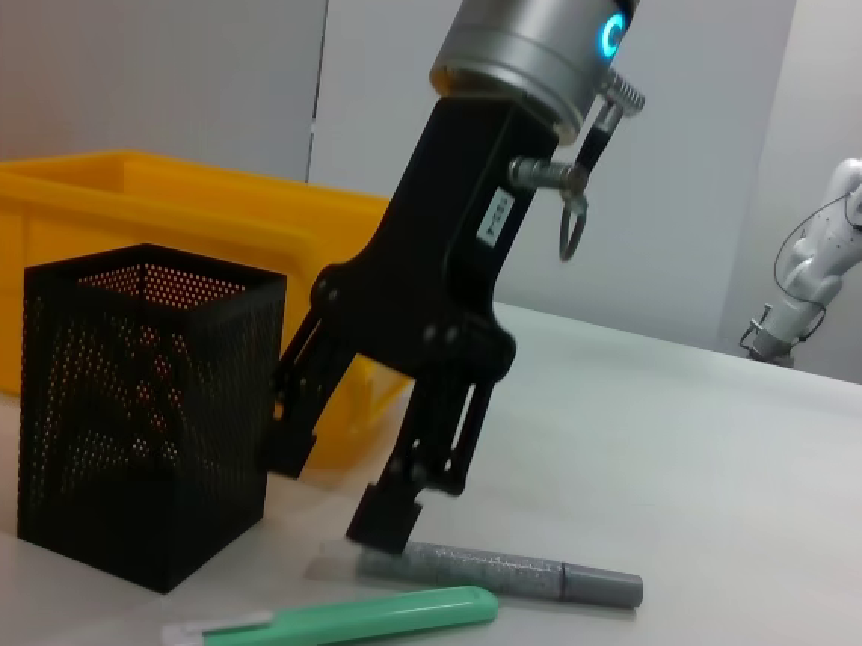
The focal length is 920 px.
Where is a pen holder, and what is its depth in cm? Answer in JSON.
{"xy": [150, 347], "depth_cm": 32.0}
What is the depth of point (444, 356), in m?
0.299
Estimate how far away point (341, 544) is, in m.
0.381
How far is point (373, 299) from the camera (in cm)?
30.7
